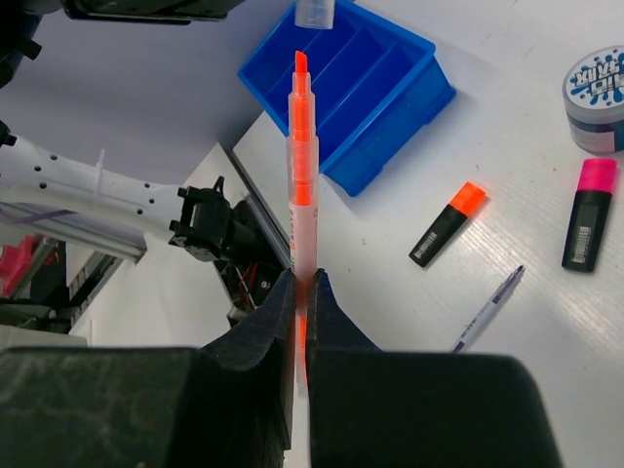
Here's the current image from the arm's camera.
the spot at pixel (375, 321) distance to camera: 443 millimeters
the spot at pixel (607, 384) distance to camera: 299 millimeters
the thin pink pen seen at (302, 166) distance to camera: 121 millimeters
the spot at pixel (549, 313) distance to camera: 340 millimeters
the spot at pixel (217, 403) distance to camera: 43 millimeters
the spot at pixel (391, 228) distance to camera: 473 millimeters
